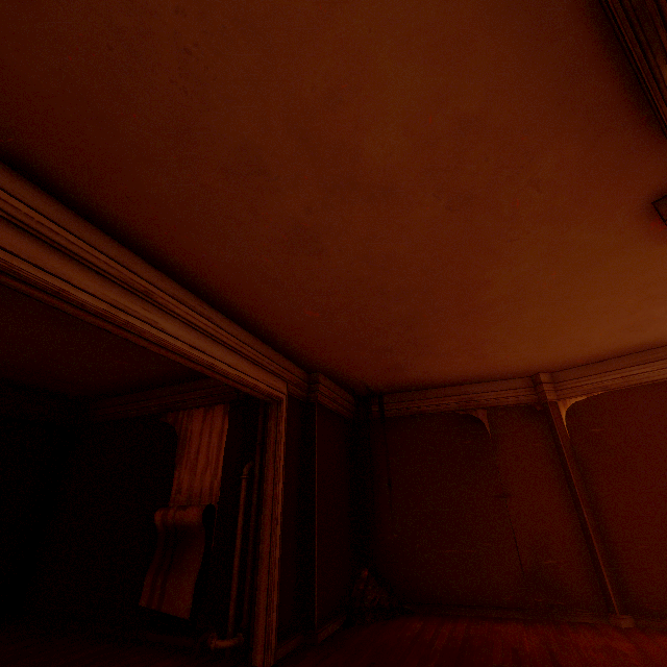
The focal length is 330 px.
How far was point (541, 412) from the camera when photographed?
20.8ft

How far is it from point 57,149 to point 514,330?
17.7ft

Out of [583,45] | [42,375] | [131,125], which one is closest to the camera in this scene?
[583,45]

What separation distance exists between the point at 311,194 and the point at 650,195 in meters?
2.83

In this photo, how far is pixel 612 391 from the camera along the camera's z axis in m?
5.84

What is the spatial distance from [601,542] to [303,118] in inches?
284

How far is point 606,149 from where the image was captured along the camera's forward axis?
241cm

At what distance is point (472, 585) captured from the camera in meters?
5.63

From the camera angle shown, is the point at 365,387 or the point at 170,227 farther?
the point at 365,387

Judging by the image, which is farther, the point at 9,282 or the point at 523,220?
the point at 523,220

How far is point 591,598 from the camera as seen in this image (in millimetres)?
5113

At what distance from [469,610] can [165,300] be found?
261 inches

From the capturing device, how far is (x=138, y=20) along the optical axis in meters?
1.72

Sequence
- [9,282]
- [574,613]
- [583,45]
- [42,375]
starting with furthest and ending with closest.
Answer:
[42,375] > [574,613] > [9,282] > [583,45]

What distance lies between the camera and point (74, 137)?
7.38ft

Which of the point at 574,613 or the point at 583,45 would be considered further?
the point at 574,613

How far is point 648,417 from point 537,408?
1576 millimetres

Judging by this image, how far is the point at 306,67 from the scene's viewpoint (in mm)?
1924

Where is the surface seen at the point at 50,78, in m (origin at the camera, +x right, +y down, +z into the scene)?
(-1.65, -1.49, 1.95)

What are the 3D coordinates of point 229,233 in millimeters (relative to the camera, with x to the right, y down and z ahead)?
(-953, -915, 3064)

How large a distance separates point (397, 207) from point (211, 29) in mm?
1696

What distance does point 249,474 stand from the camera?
17.1 feet

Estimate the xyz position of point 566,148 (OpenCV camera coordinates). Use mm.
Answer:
(1677, -1331, 2400)
